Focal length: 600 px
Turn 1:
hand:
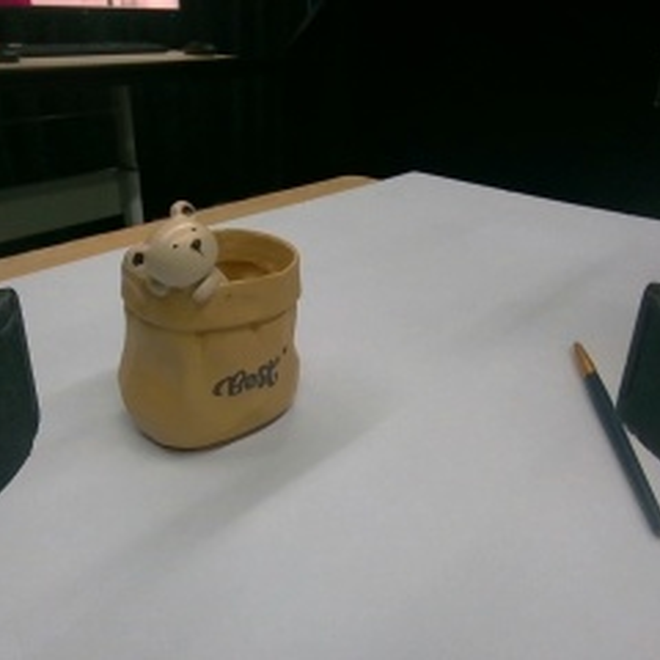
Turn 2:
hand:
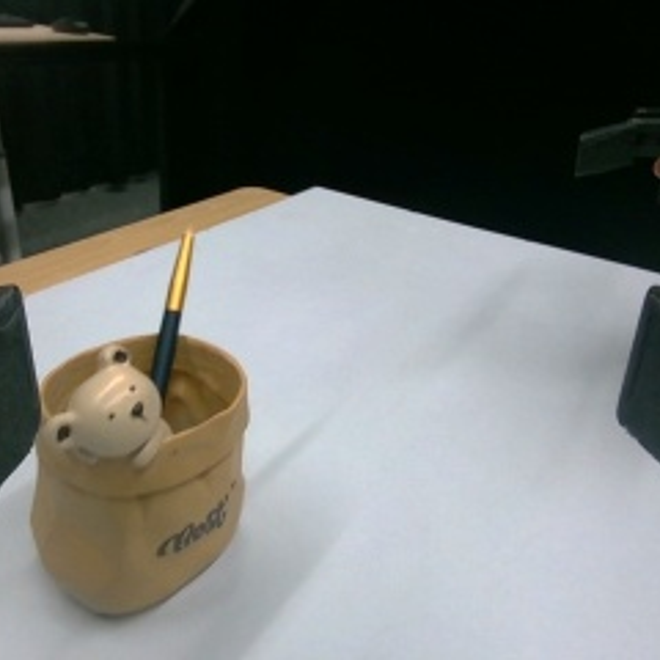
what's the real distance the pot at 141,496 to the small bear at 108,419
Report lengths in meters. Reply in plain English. About 0.038 metres.
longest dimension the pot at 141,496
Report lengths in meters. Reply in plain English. Estimated 0.106 metres.
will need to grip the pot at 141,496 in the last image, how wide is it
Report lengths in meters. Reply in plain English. About 0.075 metres, judging by the image.
